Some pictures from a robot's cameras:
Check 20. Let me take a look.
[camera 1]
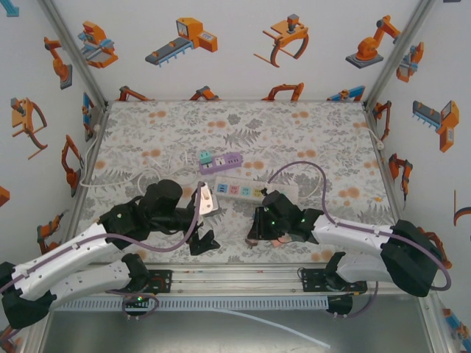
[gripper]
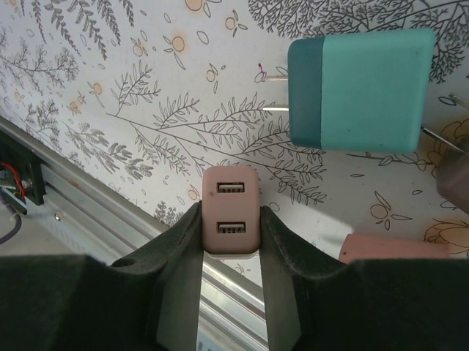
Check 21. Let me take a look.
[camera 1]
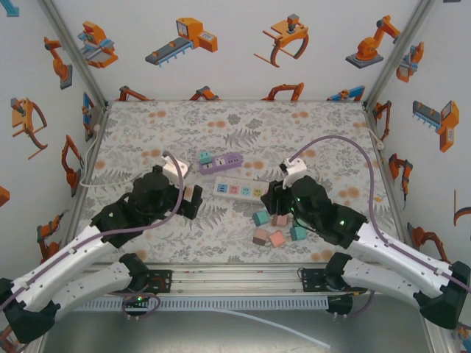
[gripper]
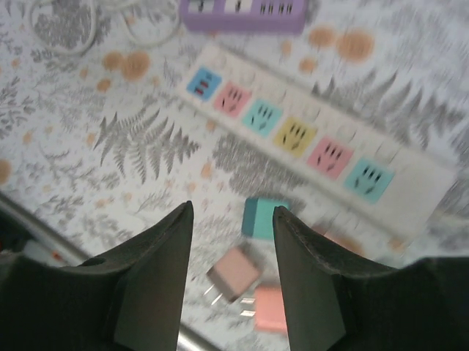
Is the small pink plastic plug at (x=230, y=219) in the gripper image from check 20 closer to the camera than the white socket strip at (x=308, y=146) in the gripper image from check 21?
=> yes
